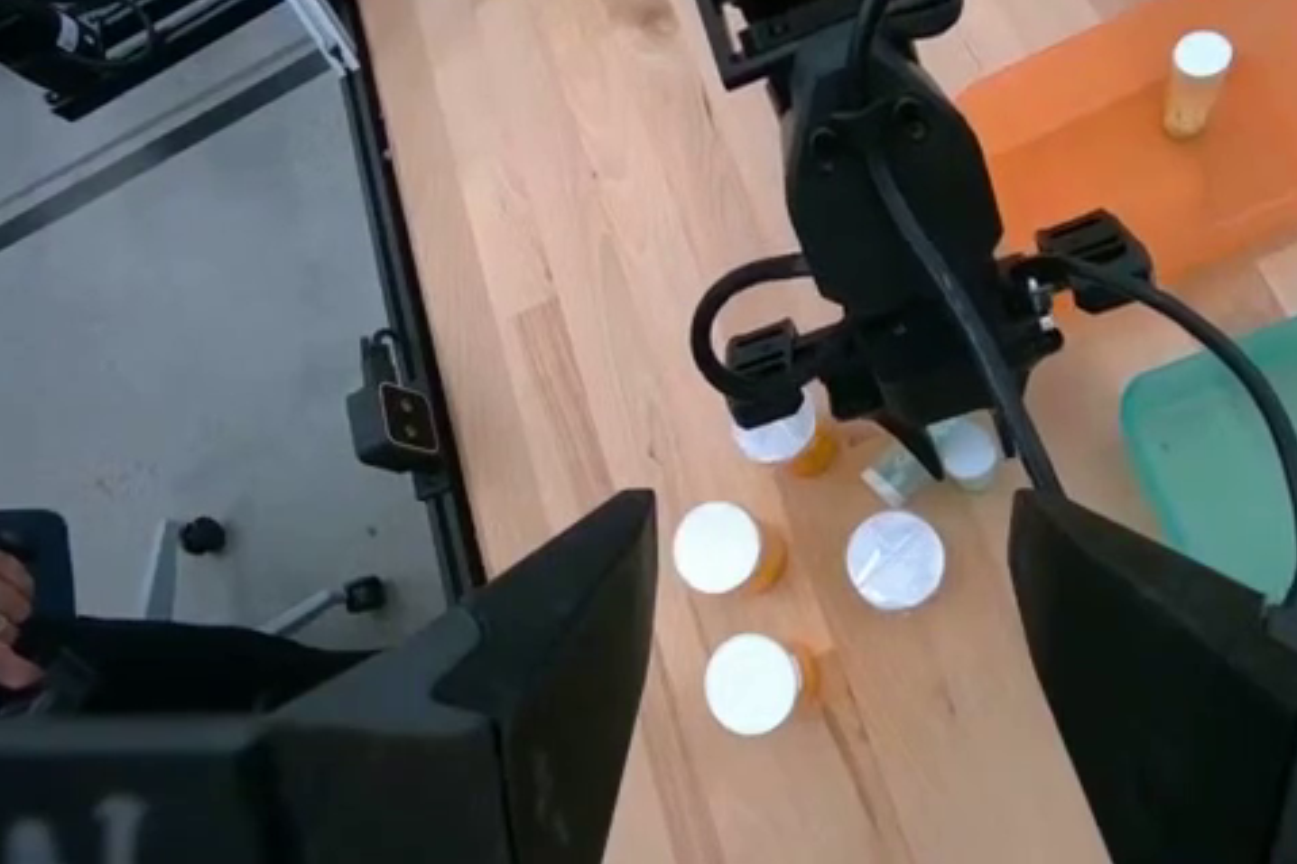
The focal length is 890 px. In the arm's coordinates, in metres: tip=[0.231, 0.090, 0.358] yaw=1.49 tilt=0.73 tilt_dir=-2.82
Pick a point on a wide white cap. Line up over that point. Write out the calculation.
Wide white cap: pixel (751, 670)
Spot straight below the gripper: (1034, 623)
Offset right in the image: about -0.126 m
Offset up in the image: about -0.022 m
Image right, in the arm's axes = (cos(yaw), sin(yaw)) = (cos(1.49), sin(1.49)) = (0.081, 0.997)
Image up, in the arm's axes = (-sin(yaw), cos(yaw)) = (-0.997, 0.081)
Move = offset right * image right + offset up * image up = -0.126 * (0.081, 0.997) + (-0.022) * (-0.997, 0.081) = (0.012, -0.127) m
Goal = tip + move = (0.231, 0.090) + (0.012, -0.127) = (0.243, -0.037) m
Length of the move = sqrt(0.012^2 + (-0.127)^2) = 0.128 m
Lined up to begin with (within 0.02 m)? 0.128 >= 0.02, so no
